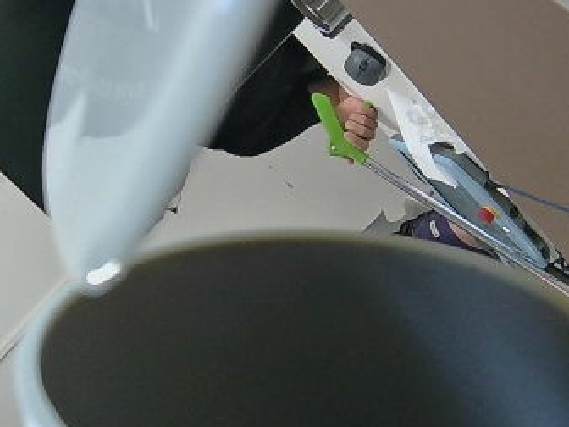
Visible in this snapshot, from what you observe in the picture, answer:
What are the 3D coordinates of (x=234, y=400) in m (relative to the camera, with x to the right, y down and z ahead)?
(-0.009, 0.034, 0.143)

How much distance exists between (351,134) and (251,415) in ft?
4.411

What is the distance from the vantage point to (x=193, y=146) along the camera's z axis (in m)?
0.227

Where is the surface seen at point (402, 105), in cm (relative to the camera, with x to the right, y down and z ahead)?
(19.2, -17.7, 129.7)

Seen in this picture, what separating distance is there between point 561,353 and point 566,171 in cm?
61.5

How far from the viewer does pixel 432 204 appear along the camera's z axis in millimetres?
1477

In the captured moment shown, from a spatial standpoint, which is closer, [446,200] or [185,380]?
[185,380]

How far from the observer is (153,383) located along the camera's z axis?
13.5 cm

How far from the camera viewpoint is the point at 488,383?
137mm

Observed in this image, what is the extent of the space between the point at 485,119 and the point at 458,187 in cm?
62.0

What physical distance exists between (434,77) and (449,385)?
25.41 inches

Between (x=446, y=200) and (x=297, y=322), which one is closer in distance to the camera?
(x=297, y=322)

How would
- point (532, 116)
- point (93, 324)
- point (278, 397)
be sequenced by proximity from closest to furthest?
point (93, 324) < point (278, 397) < point (532, 116)

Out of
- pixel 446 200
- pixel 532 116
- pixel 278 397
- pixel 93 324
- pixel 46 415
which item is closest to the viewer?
pixel 46 415

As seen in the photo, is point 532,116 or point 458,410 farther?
point 532,116

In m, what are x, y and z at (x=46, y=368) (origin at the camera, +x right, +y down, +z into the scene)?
(-0.035, 0.023, 0.113)

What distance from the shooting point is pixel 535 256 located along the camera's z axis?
4.480 feet

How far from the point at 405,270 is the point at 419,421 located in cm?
2.8

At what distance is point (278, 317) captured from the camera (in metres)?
0.141

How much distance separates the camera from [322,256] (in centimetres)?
13.8

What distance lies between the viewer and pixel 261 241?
0.445 feet

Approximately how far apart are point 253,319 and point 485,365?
4.0 centimetres

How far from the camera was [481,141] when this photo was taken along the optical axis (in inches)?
31.98
